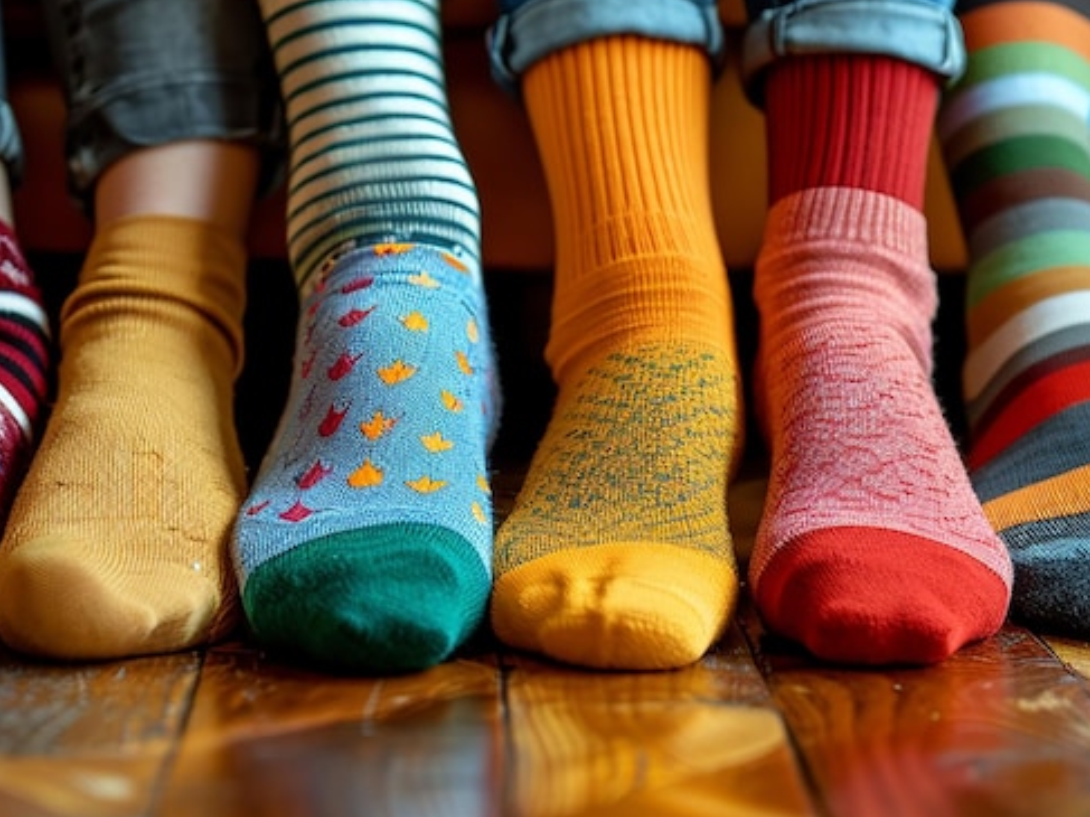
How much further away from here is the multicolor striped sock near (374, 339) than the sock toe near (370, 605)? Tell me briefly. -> Depth difference is 4.7 in.
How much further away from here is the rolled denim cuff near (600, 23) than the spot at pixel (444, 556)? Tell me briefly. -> Depth difference is 6.1 in.
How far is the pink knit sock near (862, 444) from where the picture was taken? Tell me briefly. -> I'd estimate 33.8 in.
